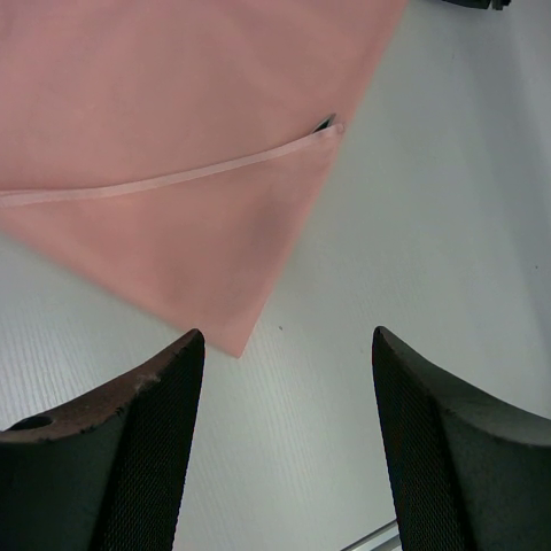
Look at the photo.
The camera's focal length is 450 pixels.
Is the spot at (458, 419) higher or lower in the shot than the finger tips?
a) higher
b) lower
b) lower
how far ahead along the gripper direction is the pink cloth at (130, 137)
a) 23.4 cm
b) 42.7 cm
a) 23.4 cm
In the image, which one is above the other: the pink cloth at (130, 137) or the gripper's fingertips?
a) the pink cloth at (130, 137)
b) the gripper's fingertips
a) the pink cloth at (130, 137)
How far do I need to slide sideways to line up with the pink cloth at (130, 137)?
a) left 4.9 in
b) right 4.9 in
a) left 4.9 in
